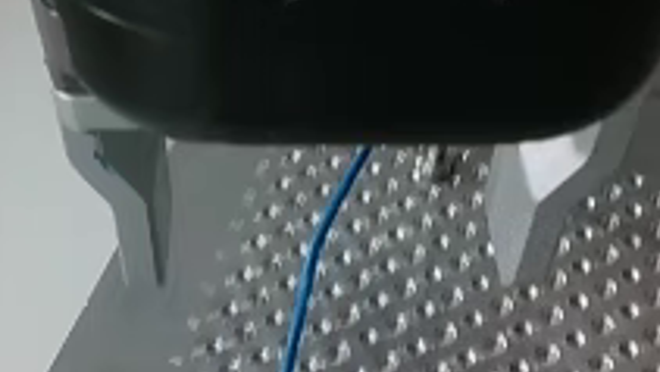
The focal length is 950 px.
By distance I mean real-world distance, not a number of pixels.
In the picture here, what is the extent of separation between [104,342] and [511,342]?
166mm

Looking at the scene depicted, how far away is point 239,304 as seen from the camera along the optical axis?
401 mm

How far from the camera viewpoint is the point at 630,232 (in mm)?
434

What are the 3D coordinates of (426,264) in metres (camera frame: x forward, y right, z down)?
(0.419, 0.042, 0.034)

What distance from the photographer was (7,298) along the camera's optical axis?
1.36 meters

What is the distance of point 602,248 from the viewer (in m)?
0.43

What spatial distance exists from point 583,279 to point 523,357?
0.171 ft

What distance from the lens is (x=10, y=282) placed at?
4.508 feet

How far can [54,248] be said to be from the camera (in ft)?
4.66

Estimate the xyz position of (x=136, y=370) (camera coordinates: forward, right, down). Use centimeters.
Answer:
(37.7, -7.8, 7.4)

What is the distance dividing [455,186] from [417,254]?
48mm

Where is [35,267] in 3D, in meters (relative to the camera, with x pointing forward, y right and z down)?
(1.394, -0.440, 0.122)

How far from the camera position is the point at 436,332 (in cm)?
39.3

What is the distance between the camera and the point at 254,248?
0.43 metres

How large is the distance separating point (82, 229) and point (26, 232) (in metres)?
0.09

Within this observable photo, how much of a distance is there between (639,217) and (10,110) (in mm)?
1385

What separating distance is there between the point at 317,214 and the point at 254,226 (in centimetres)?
3.0

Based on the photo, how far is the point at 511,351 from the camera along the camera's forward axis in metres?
0.38
